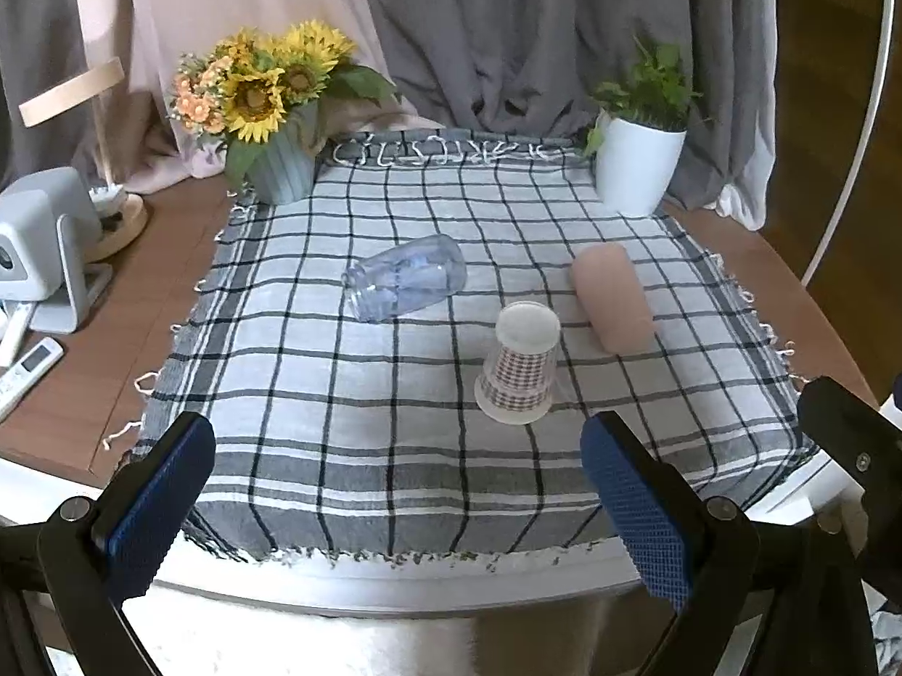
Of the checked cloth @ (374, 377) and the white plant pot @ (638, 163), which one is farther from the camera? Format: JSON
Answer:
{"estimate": "white plant pot"}
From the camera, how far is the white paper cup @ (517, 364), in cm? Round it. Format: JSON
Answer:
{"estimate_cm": 33}
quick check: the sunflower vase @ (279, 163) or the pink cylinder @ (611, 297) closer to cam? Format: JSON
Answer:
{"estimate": "pink cylinder"}
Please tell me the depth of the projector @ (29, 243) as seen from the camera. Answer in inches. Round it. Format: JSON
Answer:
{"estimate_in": 14}
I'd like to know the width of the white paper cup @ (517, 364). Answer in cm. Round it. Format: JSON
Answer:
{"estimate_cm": 6}
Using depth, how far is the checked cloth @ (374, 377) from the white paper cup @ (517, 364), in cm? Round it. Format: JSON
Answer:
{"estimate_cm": 14}
